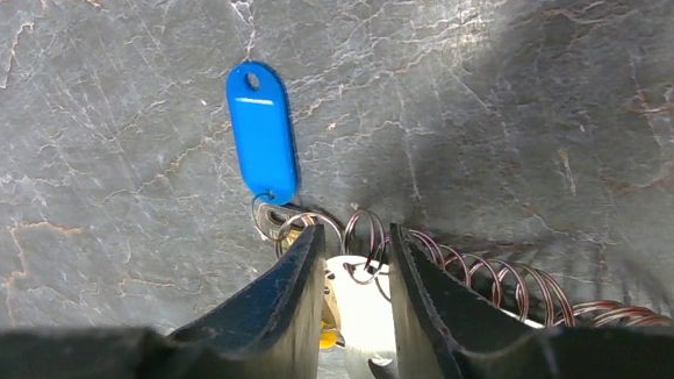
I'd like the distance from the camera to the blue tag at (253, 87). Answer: Roughly 15.6 centimeters.
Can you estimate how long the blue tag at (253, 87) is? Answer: Roughly 4.9 centimeters.
